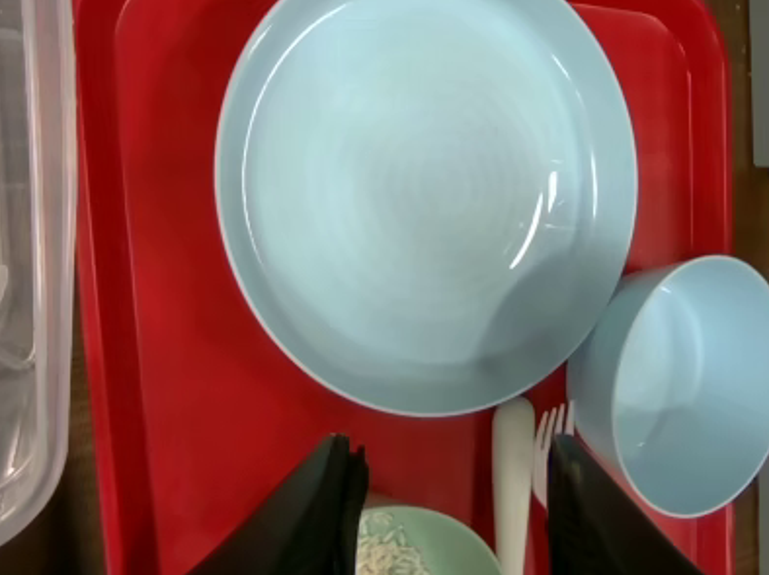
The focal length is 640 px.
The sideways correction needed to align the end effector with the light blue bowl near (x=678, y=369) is 11.9 centimetres right.
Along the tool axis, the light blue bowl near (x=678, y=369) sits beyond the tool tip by 20.2 centimetres.
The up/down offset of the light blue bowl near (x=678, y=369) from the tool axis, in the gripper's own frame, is 13.6 centimetres down.
